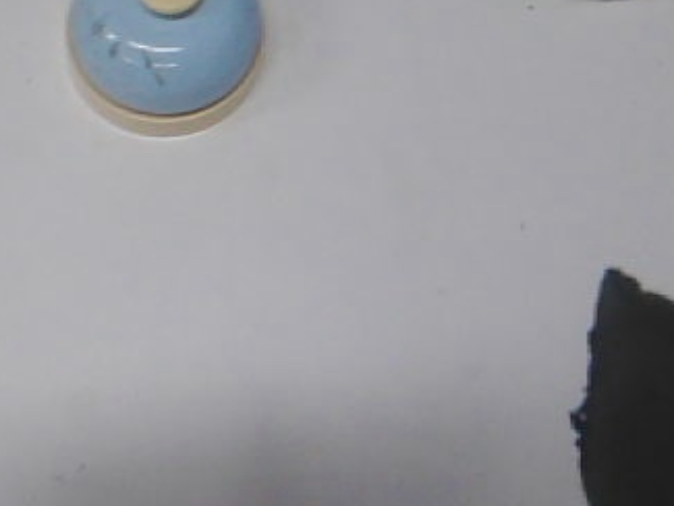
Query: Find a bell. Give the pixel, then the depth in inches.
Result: (166,59), 11in
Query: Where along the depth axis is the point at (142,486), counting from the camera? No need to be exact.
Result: Around 11in.
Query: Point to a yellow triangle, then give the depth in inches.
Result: I can't tell, because I don't see any yellow triangle.
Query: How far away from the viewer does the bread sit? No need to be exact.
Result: I don't see the bread anywhere in the frame.
